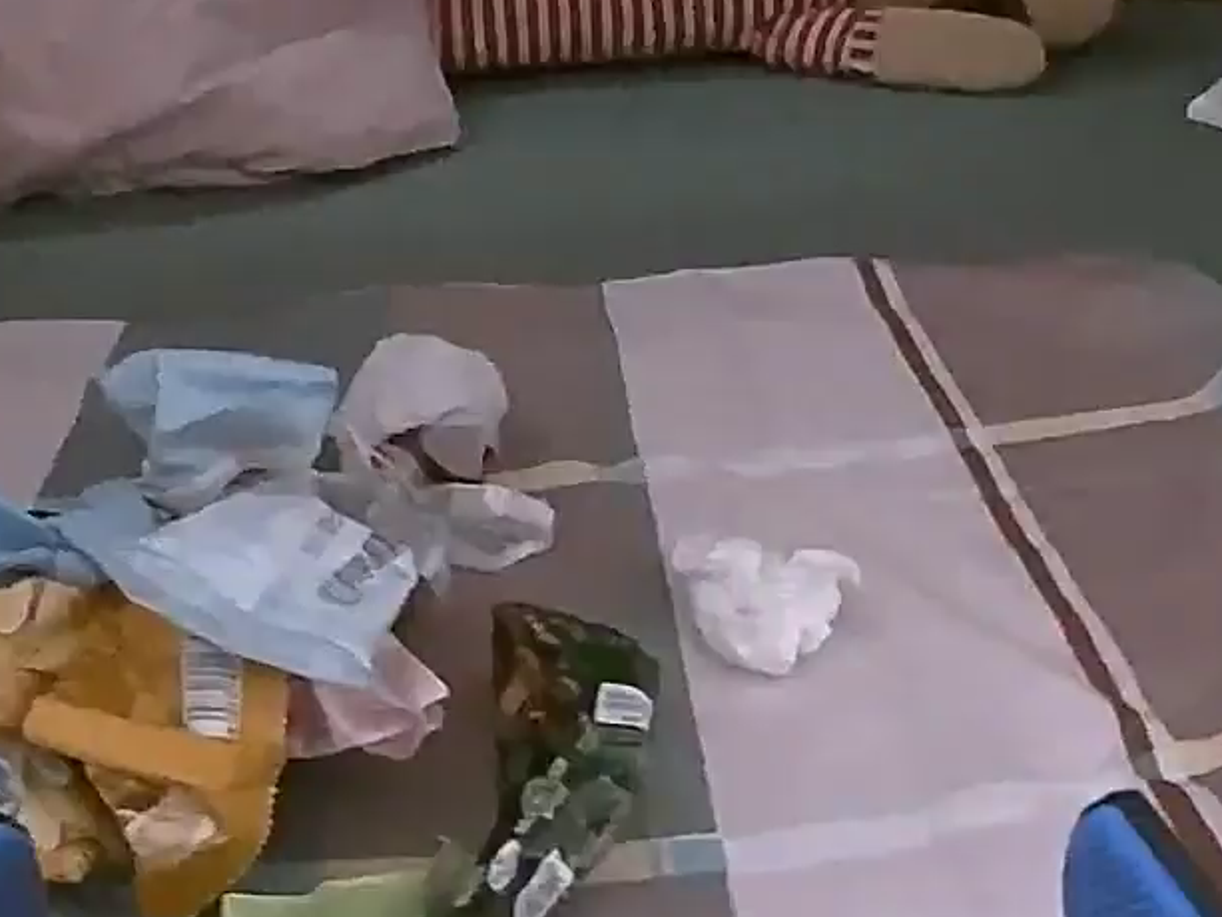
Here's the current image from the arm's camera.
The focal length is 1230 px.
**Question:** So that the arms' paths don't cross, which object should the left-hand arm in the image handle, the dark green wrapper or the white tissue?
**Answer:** the dark green wrapper

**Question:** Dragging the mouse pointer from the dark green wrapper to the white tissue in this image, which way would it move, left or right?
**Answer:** right

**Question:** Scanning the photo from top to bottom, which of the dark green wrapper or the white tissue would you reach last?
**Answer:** the dark green wrapper

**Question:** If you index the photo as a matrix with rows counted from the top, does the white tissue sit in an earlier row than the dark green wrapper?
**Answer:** yes

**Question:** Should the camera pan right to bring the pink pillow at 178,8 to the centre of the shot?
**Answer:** no

